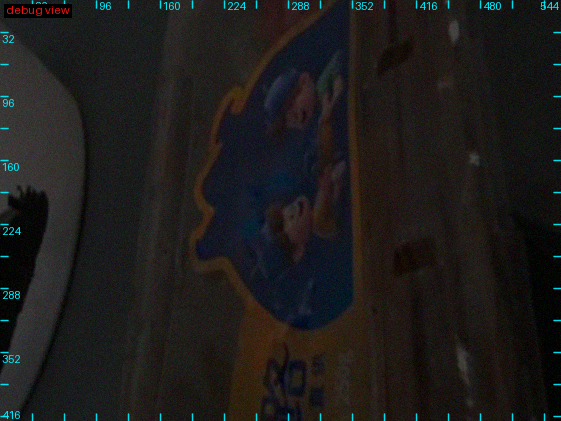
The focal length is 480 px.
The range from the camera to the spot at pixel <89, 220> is 9.0 inches.
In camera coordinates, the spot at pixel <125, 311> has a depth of 7.5 inches.
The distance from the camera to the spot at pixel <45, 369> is 8.6 inches.
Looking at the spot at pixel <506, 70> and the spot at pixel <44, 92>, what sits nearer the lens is the spot at pixel <506, 70>.
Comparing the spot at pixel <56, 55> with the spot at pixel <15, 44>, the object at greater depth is the spot at pixel <56, 55>.
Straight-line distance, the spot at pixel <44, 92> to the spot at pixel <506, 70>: 8.3 inches.
